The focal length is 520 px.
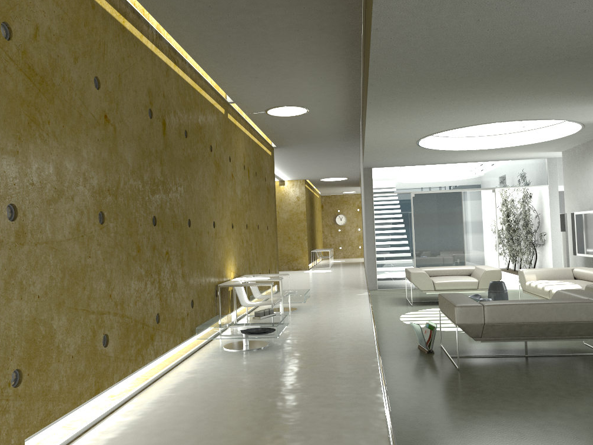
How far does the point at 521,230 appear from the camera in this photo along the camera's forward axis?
41.0 feet

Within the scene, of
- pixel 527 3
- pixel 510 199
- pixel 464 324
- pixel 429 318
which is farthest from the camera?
pixel 510 199

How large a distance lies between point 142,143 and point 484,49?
3.01 m

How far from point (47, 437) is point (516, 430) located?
9.36 ft

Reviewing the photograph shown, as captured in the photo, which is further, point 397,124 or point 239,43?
point 397,124

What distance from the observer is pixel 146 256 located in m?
4.63

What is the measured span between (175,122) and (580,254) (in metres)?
7.40

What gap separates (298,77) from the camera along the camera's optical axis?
6.74m

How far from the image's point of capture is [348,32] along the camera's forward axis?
5311mm

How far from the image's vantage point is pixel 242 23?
499 centimetres

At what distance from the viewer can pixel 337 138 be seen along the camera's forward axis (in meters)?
11.1

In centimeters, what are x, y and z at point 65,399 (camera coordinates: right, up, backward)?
(-145, -111, -327)

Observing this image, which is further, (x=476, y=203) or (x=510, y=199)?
(x=510, y=199)

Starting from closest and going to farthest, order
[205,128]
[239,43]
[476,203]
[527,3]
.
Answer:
[527,3]
[239,43]
[205,128]
[476,203]

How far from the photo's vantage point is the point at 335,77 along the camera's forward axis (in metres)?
6.81

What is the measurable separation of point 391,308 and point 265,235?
3142 mm

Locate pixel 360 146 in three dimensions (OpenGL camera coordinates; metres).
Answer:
(1.50, 1.78, -12.21)

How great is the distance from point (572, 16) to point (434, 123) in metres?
3.47

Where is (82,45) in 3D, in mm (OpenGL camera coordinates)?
(-1507, 1252, -3688)

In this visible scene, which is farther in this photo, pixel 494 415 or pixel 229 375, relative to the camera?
pixel 229 375

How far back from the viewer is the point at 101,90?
12.9ft

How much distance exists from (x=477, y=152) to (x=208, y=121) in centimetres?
554

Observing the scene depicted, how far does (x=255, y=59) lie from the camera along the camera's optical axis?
5.99 m
